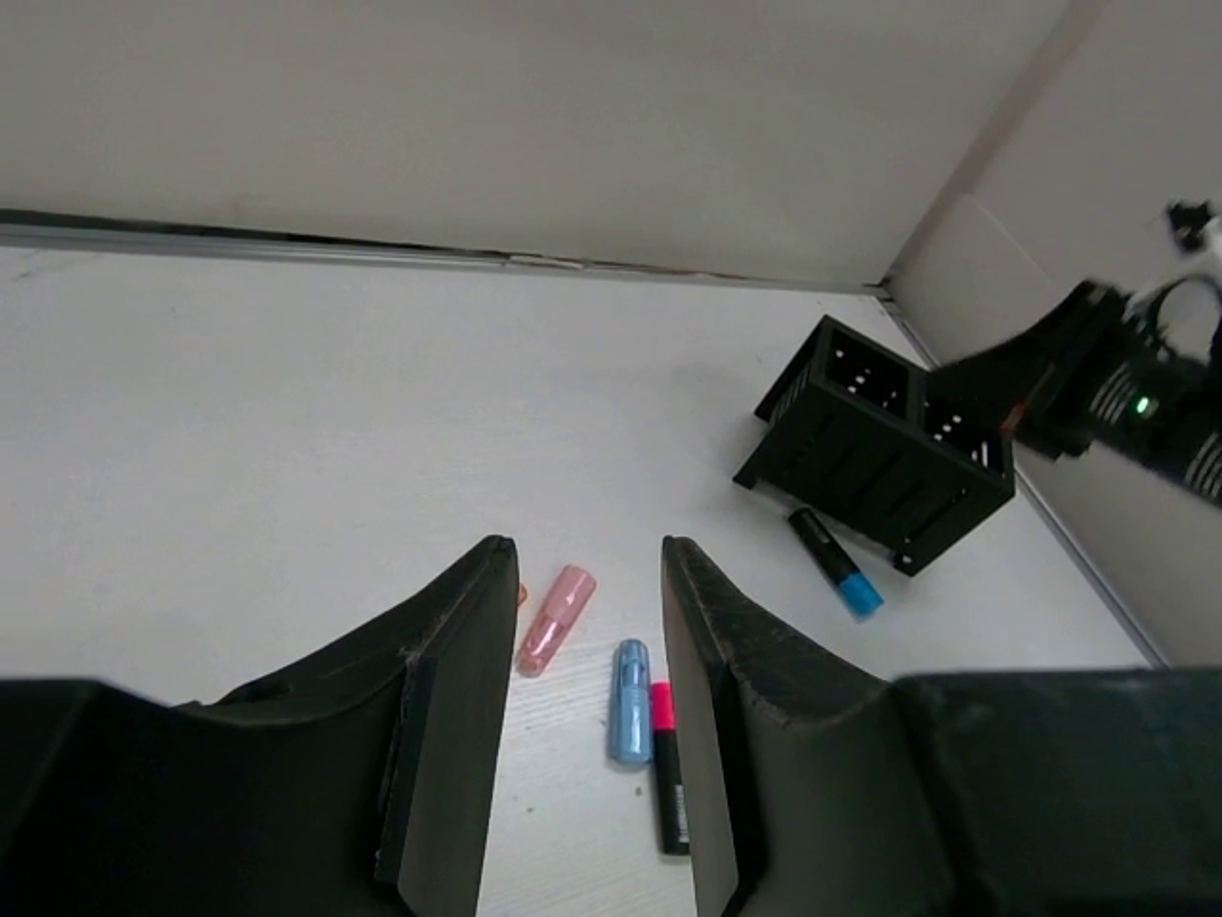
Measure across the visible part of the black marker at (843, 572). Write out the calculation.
Physical span ≈ 10.6 cm
Edge pixels: (798, 508), (872, 613)
Span in the image = √((872 − 798)² + (613 − 508)²) = 128 px
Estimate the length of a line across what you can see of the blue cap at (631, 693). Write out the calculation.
Physical span ≈ 8.2 cm
Edge pixels: (631, 640), (631, 763)
Span in the image = 763 − 640 = 123 px
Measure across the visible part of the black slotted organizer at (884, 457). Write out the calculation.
Physical span ≈ 14.3 cm
Edge pixels: (844, 523), (927, 376)
Span in the image = √((927 − 844)² + (523 − 376)²) = 169 px
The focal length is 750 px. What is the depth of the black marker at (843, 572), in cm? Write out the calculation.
Depth = focal length × physical span / span in the image = 750 × 10.6 / 128 = 62.1 cm
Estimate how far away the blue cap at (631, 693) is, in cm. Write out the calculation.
Depth = focal length × physical span / span in the image = 750 × 8.2 / 123 = 50.0 cm
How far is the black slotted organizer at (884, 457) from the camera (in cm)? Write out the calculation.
Depth = focal length × physical span / span in the image = 750 × 14.3 / 169 = 63.5 cm
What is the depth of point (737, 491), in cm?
66.0
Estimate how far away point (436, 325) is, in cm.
65.3
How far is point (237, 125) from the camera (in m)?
0.588
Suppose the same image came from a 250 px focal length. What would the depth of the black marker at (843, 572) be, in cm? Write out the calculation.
Depth = focal length × physical span / span in the image = 250 × 10.6 / 128 = 20.7 cm
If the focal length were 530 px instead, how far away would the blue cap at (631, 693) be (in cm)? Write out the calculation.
Depth = focal length × physical span / span in the image = 530 × 8.2 / 123 = 35.3 cm
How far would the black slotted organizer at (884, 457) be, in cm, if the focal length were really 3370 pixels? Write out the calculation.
Depth = focal length × physical span / span in the image = 3370 × 14.3 / 169 = 285.2 cm
